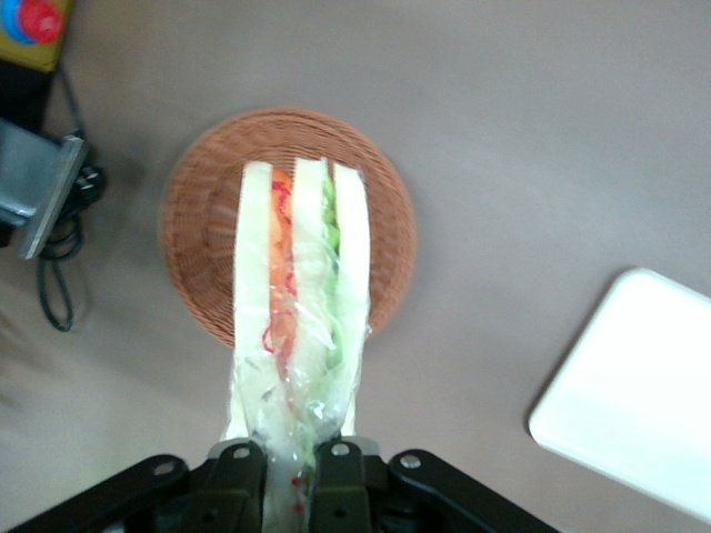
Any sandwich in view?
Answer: Yes
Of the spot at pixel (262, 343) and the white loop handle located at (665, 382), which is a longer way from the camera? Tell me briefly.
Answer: I can't spot any white loop handle.
